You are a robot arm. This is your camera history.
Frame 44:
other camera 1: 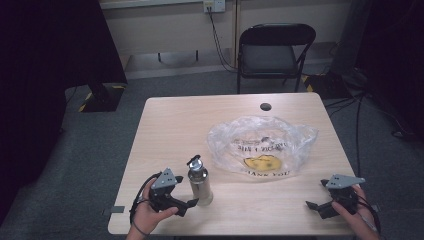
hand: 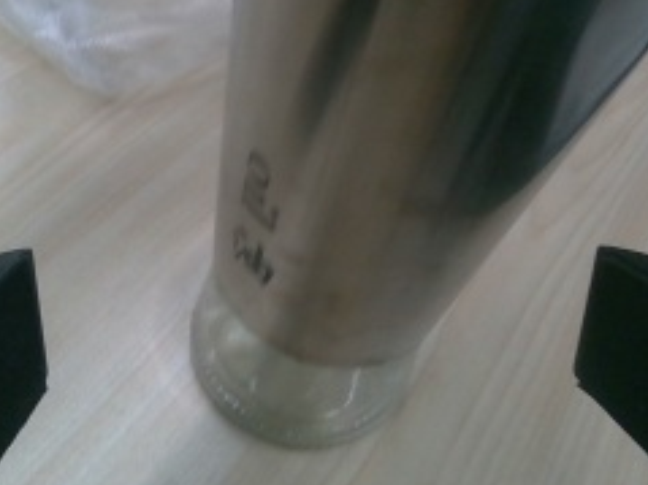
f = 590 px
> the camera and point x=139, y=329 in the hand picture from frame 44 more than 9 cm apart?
yes
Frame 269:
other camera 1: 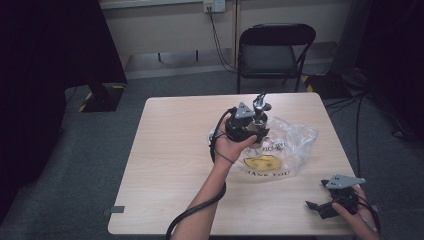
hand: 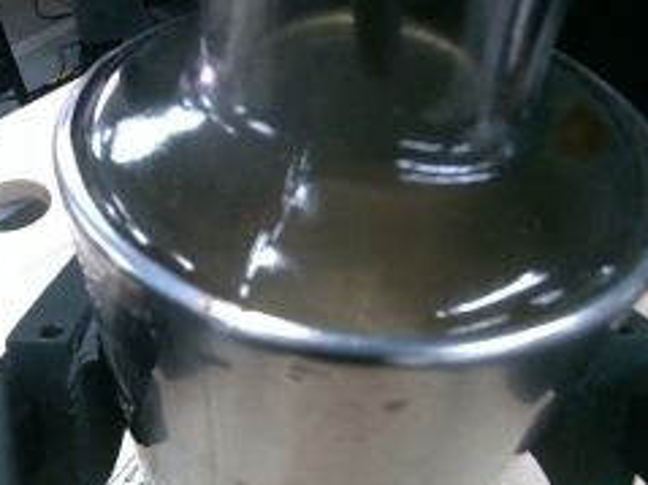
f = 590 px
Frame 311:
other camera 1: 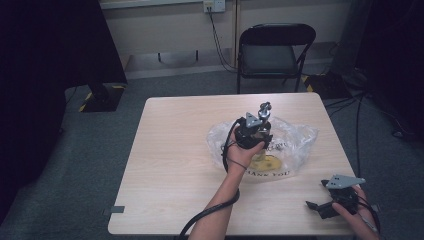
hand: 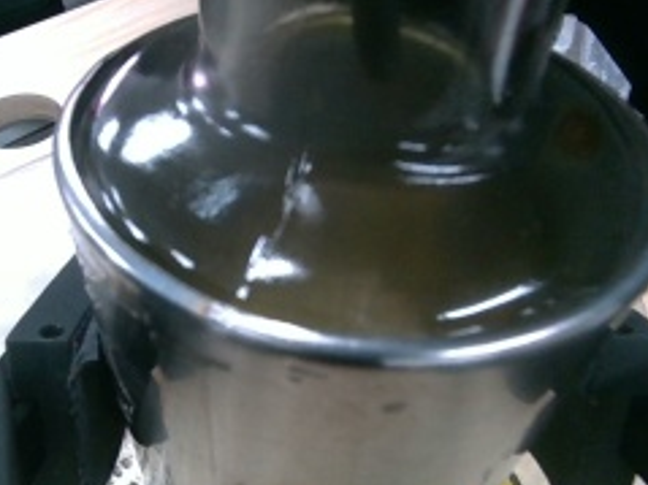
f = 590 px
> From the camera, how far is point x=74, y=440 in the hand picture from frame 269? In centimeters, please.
7.2
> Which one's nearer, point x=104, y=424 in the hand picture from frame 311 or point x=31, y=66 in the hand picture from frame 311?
point x=104, y=424 in the hand picture from frame 311
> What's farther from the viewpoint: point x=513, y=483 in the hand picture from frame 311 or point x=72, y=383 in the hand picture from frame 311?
point x=513, y=483 in the hand picture from frame 311
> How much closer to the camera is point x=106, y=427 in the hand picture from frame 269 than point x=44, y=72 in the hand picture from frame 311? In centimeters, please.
25.9
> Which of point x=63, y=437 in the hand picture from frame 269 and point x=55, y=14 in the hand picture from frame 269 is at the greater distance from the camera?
point x=55, y=14 in the hand picture from frame 269
